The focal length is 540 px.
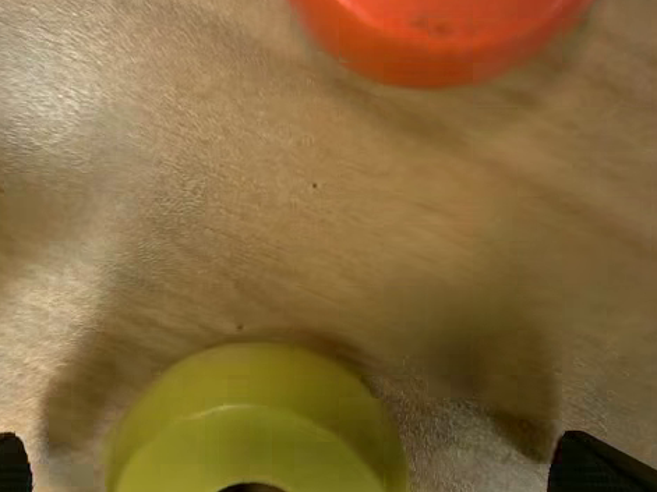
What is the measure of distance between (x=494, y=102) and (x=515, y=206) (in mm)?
17

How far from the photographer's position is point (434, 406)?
0.318 feet

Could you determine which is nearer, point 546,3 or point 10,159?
point 546,3

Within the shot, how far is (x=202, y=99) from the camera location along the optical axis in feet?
0.271

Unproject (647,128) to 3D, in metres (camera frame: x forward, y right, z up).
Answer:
(0.087, 0.049, 0.018)

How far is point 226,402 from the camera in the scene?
7.4cm

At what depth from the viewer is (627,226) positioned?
3.56 inches

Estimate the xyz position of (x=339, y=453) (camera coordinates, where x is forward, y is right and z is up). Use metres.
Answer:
(0.075, 0.002, -0.029)

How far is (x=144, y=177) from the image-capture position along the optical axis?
8.5 cm

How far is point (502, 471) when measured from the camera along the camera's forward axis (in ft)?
0.330

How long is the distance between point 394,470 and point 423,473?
2.1 cm

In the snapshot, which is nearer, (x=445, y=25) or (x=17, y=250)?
(x=445, y=25)

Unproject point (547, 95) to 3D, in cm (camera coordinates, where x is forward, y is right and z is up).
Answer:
(8.5, 3.3, 2.3)

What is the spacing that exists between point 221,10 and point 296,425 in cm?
6.1

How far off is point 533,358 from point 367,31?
63 mm

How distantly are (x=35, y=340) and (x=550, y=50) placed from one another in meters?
0.096

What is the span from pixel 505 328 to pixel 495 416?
1.7 centimetres

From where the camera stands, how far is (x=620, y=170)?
8.8 cm

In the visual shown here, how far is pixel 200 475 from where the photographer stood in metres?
0.076

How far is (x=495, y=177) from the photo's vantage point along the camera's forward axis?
8.8cm

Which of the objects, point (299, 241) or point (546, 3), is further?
point (299, 241)
